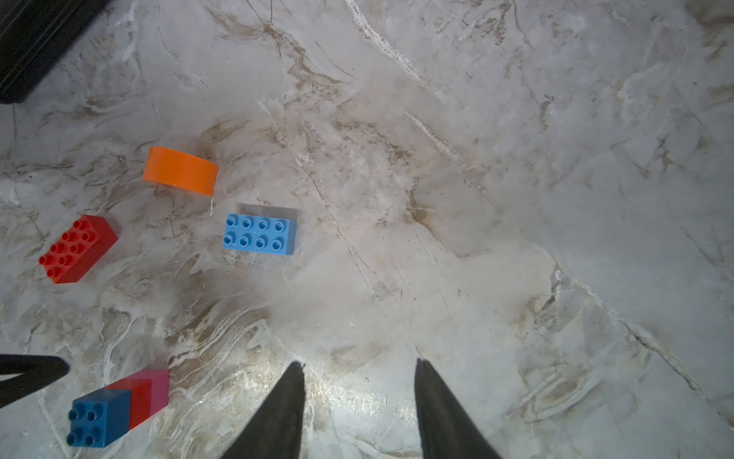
What direction, left or right, puts the gripper in line with the pink square brick at column 156, row 375? Reply in plain English.
Measured against the claw, the pink square brick at column 156, row 375 lies left.
Given the gripper's current pointing direction, how far ahead of the fingertips is the pink square brick at column 156, row 375? Reply in plain English.
The forward distance from the fingertips along the gripper's axis to the pink square brick at column 156, row 375 is 0.100 metres.
From the end effector's own viewpoint, up or down to point at the pink square brick at column 156, row 375? Reply in plain English.
Aiming the end effector at the pink square brick at column 156, row 375 requires, in the camera image, a move down.
